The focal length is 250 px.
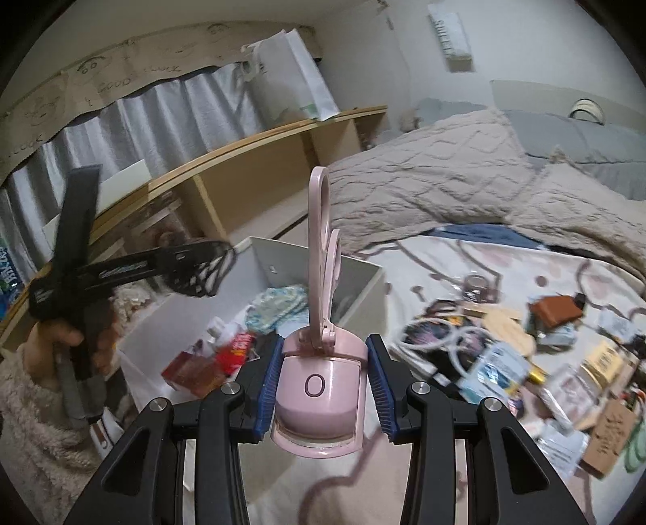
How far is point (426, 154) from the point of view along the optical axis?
58.1 cm

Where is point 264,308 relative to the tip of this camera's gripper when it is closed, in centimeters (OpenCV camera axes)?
(-9.4, 1.0, 24.3)

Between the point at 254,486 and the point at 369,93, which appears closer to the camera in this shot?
the point at 254,486

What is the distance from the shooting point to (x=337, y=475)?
0.200 meters

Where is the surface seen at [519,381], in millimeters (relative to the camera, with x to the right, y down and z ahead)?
(219, 116, 199)

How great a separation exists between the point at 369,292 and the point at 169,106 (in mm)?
934

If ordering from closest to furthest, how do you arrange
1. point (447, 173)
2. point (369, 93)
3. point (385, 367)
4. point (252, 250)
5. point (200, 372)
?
1. point (385, 367)
2. point (200, 372)
3. point (252, 250)
4. point (447, 173)
5. point (369, 93)

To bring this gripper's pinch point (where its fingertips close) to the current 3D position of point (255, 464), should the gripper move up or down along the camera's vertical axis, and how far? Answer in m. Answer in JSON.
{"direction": "down", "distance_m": 0.133}

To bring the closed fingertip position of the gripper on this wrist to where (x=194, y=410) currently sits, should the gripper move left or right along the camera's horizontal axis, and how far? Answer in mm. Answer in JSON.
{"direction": "left", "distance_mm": 45}

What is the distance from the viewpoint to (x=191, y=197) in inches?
22.21

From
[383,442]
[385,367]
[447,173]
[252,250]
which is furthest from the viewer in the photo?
[447,173]

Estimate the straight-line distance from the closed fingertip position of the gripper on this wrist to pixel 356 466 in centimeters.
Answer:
18.0

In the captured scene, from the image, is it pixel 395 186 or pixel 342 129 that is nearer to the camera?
pixel 395 186

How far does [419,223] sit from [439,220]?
0.180 ft

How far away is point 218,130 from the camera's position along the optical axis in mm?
776

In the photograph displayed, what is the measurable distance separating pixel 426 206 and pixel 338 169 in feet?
0.902

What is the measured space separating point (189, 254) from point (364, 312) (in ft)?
0.609

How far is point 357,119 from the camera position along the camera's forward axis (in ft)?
3.578

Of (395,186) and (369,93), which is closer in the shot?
(395,186)

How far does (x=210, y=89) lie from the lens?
27.05 inches

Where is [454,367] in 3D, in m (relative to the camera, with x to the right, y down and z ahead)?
(0.145, 0.101, 0.241)

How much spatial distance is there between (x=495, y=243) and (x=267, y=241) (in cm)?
43.7

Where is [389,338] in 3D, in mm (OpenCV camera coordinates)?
(91, 86, 342)

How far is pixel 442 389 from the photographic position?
24.0cm

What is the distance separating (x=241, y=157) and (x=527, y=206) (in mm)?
930

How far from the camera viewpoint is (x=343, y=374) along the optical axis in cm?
9.4

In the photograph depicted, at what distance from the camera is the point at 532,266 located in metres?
0.333
